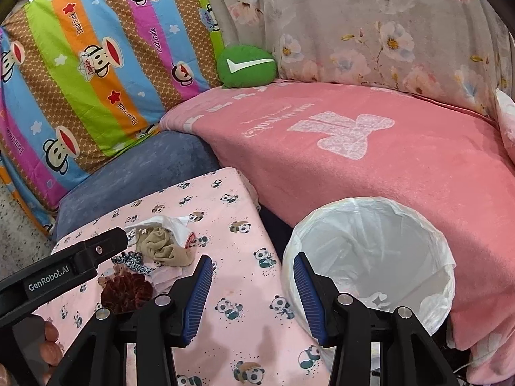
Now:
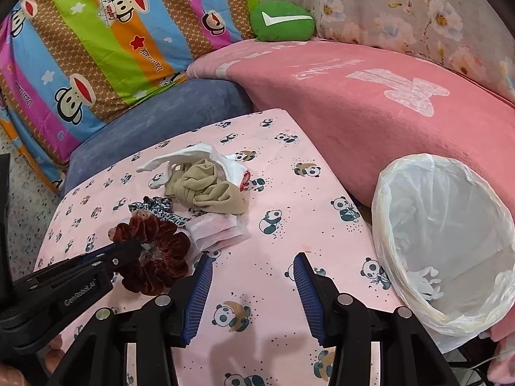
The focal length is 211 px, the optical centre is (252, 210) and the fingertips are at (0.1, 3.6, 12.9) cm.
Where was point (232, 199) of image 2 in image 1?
[177, 257]
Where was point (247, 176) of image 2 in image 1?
[192, 236]
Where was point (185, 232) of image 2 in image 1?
[149, 279]
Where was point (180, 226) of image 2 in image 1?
[147, 274]
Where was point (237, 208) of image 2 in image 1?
[183, 262]
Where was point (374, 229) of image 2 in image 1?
[282, 273]
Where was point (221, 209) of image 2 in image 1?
[171, 263]
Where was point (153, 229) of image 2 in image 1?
[127, 277]
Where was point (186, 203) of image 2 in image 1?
[151, 257]
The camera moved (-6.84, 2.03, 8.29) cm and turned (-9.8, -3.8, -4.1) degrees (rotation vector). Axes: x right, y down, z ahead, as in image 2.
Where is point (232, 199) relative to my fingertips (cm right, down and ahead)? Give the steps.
Match in image 1: (177, 257)
Lens distortion: too large to triangulate
Estimated depth: about 20.1 cm
Right of the camera = (x - centre x) * depth / focal length = (232 - 252) * 20.1 / 211 = -1.9 cm
Down from the camera = (y - centre y) * depth / focal length = (199 - 210) * 20.1 / 211 = -1.0 cm
From the fingertips = (right, down, depth) - fingertips = (-1.9, -1.0, 20.1) - (0.1, 3.6, 12.9) = (-2.0, -4.6, 7.2) cm
Is that point where the fingertips would close? no
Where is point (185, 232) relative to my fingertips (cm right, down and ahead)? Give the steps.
Match in image 1: (149, 279)
Lens distortion: too large to triangulate
Estimated depth: about 20.6 cm
Right of the camera: about -6.8 cm
Down from the camera: about 2.3 cm
From the fingertips = (right, down, depth) - fingertips = (-6.8, 2.3, 20.6) - (0.1, 3.6, 12.9) = (-6.9, -1.3, 7.7) cm
Is that point where the fingertips would close? no
